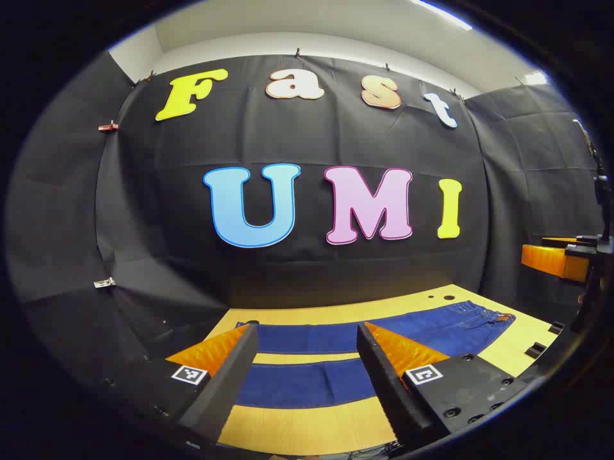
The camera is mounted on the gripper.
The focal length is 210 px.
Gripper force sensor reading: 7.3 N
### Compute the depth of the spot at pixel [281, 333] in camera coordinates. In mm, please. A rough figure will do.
624 mm

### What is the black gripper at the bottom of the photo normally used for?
It is normally used for grasping and holding objects.

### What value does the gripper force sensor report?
7.3 N

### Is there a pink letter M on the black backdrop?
Yes, a pink letter M is displayed on the black backdrop.

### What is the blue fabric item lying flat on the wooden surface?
It is a pair of jeans.

